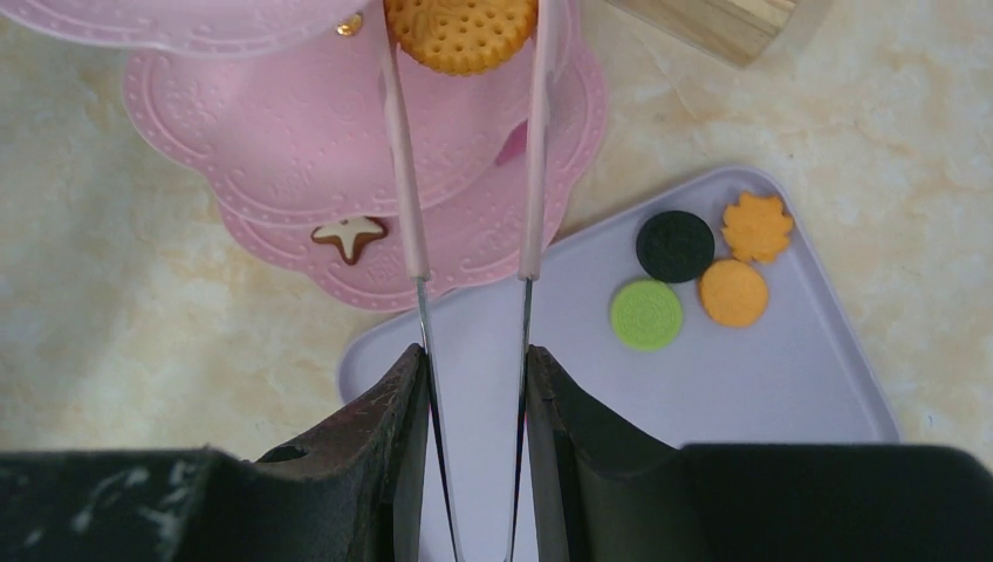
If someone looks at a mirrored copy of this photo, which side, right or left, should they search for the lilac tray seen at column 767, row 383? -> left
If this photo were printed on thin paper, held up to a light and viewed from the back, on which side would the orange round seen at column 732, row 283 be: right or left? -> left
